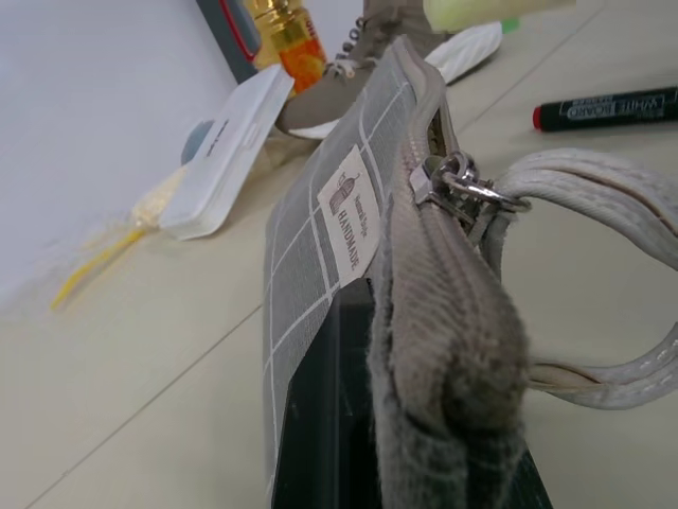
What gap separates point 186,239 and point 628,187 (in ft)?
1.232

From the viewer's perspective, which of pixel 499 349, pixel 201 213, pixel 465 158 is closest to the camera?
pixel 499 349

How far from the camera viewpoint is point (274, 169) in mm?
448

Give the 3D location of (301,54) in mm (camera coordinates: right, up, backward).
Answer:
(-45, 255, -527)

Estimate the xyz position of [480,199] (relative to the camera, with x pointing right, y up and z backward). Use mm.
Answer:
(25, 10, -73)

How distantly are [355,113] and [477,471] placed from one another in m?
0.127

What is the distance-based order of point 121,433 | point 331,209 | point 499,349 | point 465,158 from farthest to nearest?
1. point 121,433
2. point 331,209
3. point 465,158
4. point 499,349

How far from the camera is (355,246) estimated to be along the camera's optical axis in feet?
0.396

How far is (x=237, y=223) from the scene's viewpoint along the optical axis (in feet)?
1.220

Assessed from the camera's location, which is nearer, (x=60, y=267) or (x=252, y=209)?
(x=252, y=209)

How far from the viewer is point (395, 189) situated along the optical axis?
8.2 cm

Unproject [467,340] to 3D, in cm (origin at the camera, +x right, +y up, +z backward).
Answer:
(1.8, -1.2, -5.9)

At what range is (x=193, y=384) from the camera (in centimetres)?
21.0

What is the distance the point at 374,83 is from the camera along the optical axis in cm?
14.8

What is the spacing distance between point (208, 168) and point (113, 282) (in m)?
0.137

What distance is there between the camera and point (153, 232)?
450 millimetres

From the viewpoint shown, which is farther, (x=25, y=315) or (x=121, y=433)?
(x=25, y=315)

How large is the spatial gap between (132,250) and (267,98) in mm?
209

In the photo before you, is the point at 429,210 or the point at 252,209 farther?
the point at 252,209

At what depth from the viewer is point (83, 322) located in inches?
13.30

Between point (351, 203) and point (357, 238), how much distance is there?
0.61 inches

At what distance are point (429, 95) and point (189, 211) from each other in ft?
0.956

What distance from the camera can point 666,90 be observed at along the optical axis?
22.6 centimetres
